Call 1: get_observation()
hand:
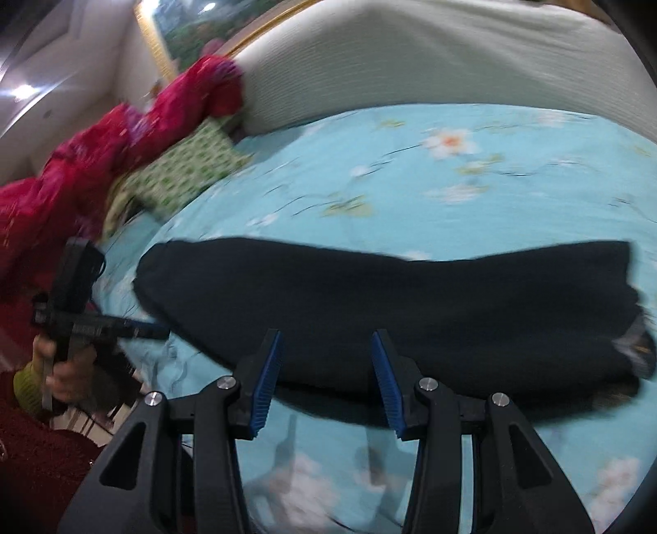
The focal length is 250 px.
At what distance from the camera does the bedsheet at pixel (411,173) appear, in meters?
0.376

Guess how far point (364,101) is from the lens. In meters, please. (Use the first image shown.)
0.531

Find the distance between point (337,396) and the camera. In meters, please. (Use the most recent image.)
0.169

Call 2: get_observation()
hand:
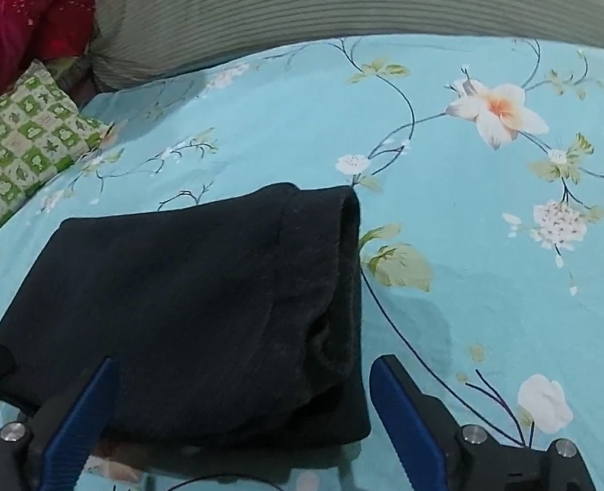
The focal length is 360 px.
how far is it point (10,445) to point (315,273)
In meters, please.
0.122

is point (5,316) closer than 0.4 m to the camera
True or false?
True.

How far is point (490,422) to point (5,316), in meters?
0.308

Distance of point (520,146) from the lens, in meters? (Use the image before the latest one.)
0.299

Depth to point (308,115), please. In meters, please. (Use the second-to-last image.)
0.650

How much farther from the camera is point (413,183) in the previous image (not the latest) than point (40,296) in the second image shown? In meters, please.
0.164

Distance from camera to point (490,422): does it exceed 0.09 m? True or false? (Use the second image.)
True.

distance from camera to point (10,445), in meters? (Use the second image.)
0.052

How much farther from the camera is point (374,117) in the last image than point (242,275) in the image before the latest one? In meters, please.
0.067

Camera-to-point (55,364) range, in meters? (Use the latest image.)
0.159

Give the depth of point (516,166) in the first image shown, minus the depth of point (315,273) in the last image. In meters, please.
0.135

